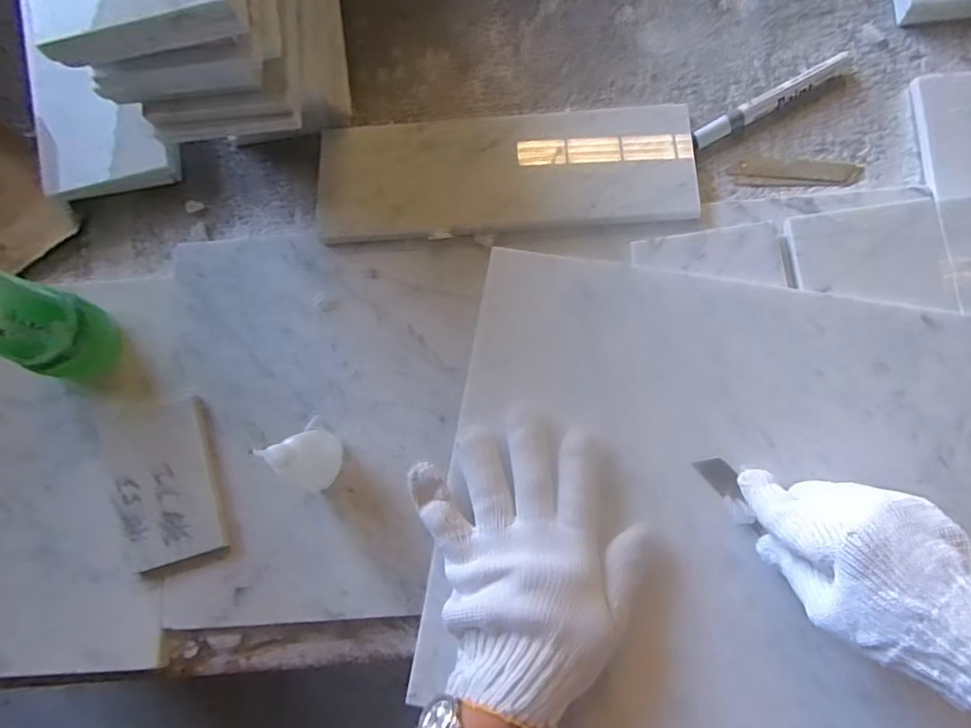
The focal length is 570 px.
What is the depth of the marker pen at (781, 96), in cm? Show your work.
Edge pixels: (693, 143), (851, 57)
True size across the line of sight ≈ 14.8 cm
Size in the image = √((851 − 693)² + (143 − 57)²) = 180 px
Distance from the camera = focal length × true size ÷ size in the image = 570 × 14.8 ÷ 180 = 46.9 cm
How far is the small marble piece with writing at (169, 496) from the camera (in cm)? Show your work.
Edge pixels: (144, 401), (177, 564)
True size across the line of sight ≈ 12.5 cm
Size in the image = √((177 − 144)² + (564 − 401)²) = 166 px
Distance from the camera = focal length × true size ÷ size in the image = 570 × 12.5 ÷ 166 = 42.9 cm
